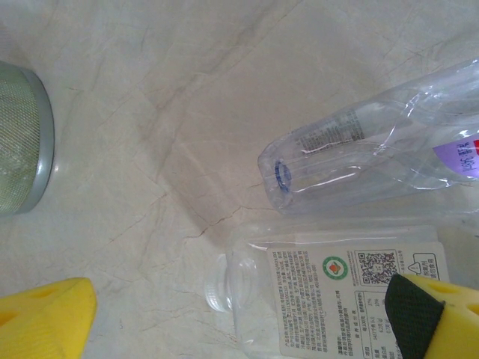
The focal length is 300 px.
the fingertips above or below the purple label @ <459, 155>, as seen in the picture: Below.
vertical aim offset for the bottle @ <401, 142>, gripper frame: Up: 0.015 m.
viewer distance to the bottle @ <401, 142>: 0.178 m.
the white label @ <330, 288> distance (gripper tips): 0.078 m.
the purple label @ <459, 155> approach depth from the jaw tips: 0.048 m.
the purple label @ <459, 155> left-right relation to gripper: Right.
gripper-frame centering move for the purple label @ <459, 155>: Right: 0.093 m and up: 0.028 m.
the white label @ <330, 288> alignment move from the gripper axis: Right: 0.047 m and down: 0.044 m.
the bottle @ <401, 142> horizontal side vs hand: Right.
